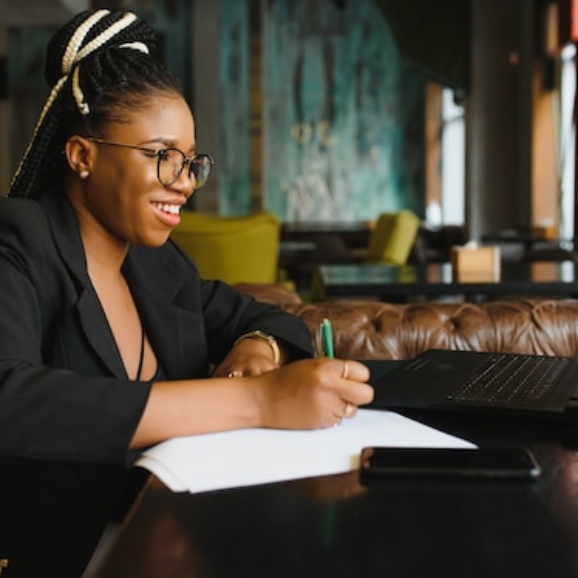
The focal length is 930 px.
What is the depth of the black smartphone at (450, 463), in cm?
89.2
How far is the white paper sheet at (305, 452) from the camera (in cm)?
94.9
